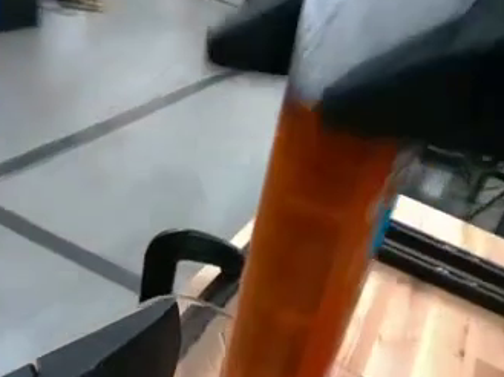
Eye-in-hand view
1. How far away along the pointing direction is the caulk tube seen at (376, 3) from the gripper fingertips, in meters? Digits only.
0.041
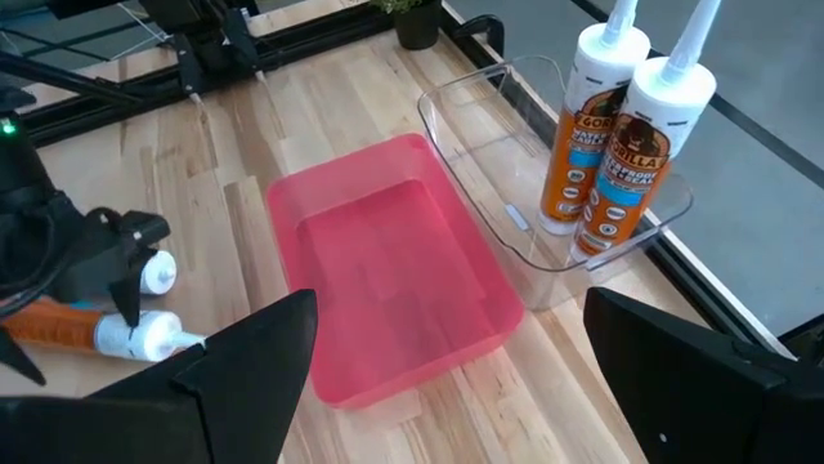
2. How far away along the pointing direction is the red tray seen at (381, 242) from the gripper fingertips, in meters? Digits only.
0.352
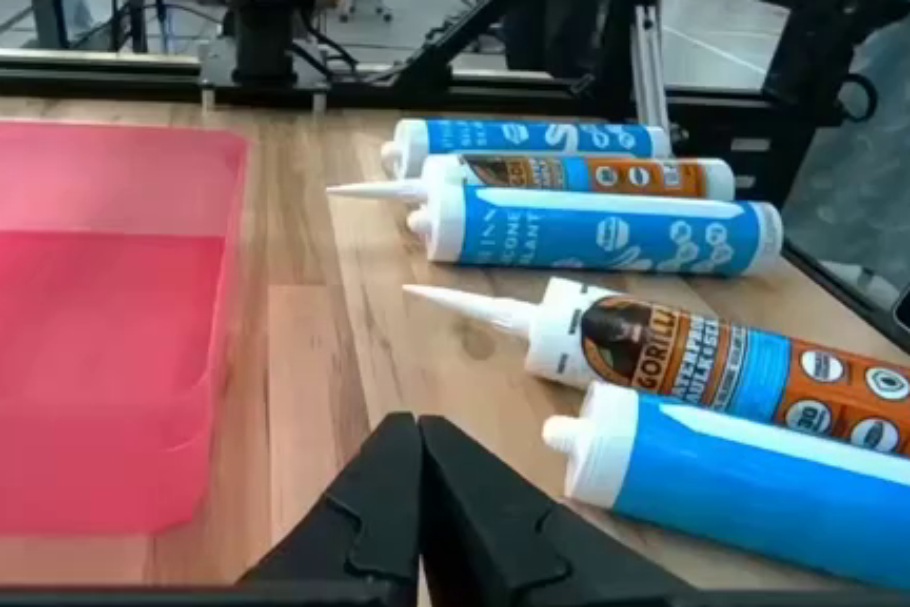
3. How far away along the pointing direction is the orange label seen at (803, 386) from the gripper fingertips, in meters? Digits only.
0.176
